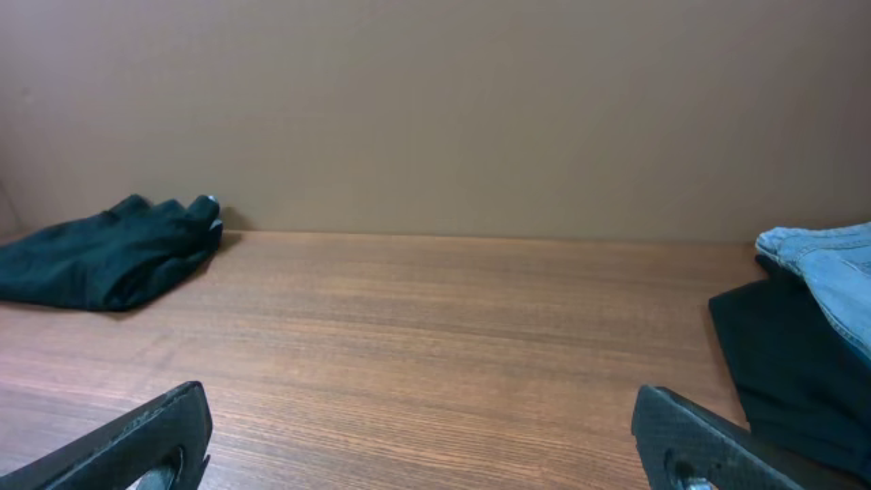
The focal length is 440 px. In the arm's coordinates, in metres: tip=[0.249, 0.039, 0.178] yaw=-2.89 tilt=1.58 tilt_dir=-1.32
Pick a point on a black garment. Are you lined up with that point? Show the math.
Black garment: at (799, 373)
Going straight down, the gripper lands: below the picture
Error right in the picture ≈ 0.266 m
Error up in the picture ≈ 0.191 m
Picture right, in the arm's axes = (cos(yaw), sin(yaw)) = (cos(-2.89), sin(-2.89)) = (-0.969, -0.249)
Picture up, in the arm's axes = (-sin(yaw), cos(yaw)) = (0.249, -0.969)
Move = error right * picture right + error up * picture up = 0.266 * (-0.969, -0.249) + 0.191 * (0.249, -0.969) = (-0.210, -0.251) m
Goal = tip + move = (0.249, 0.039) + (-0.210, -0.251) = (0.039, -0.212) m
Length of the move = sqrt((-0.210)^2 + (-0.251)^2) = 0.327 m
Lined up (within 0.02 m)? 0.327 >= 0.02, so no
